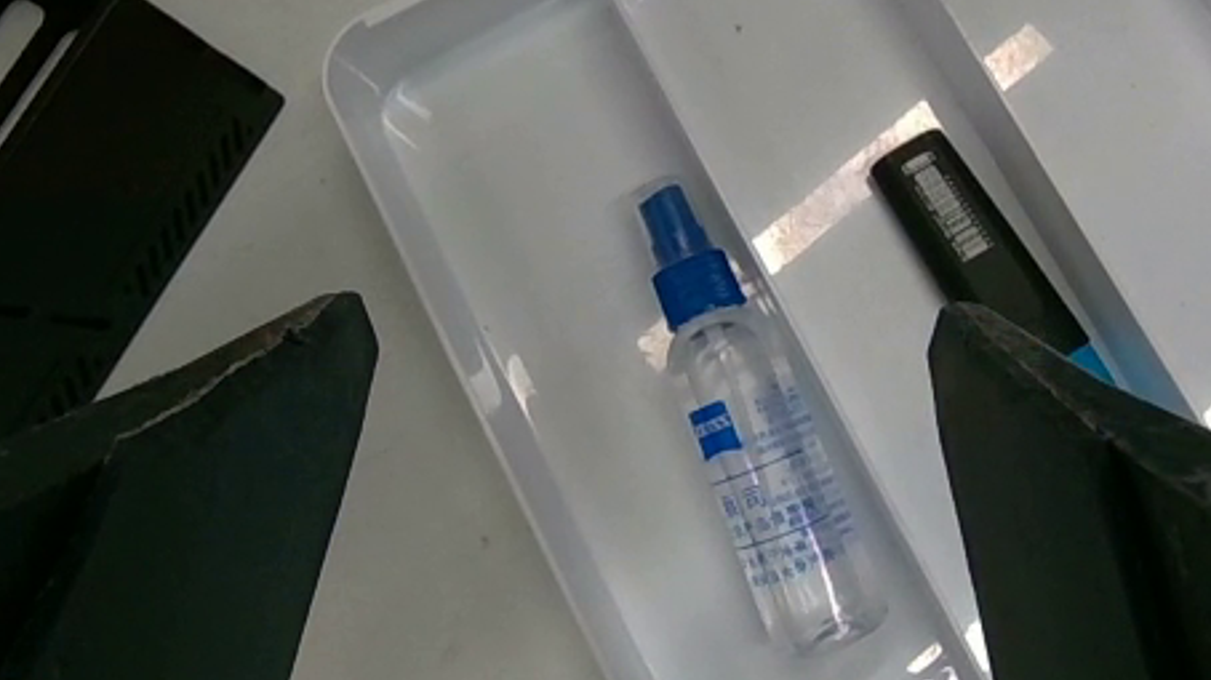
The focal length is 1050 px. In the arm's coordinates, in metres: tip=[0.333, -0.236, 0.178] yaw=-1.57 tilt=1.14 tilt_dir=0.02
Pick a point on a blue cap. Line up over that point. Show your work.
Blue cap: at (697, 284)
Spot straight below the gripper: (692, 398)
Error right in the picture ≈ 0.001 m
Error up in the picture ≈ 0.030 m
Picture right, in the arm's axes = (cos(yaw), sin(yaw)) = (cos(-1.57), sin(-1.57)) = (0.001, -1.000)
Picture up, in the arm's axes = (-sin(yaw), cos(yaw)) = (1.000, 0.001)
Move = error right × picture right + error up × picture up = 0.001 × (0.001, -1.000) + 0.030 × (1.000, 0.001) = (0.030, -0.001) m
Goal = tip + move = (0.333, -0.236) + (0.030, -0.001) = (0.363, -0.237) m
Distance to move = √(0.030² + (-0.001)²) = 0.030 m
Lined up before the move (within 0.02 m)? 0.030 ≥ 0.02, so no
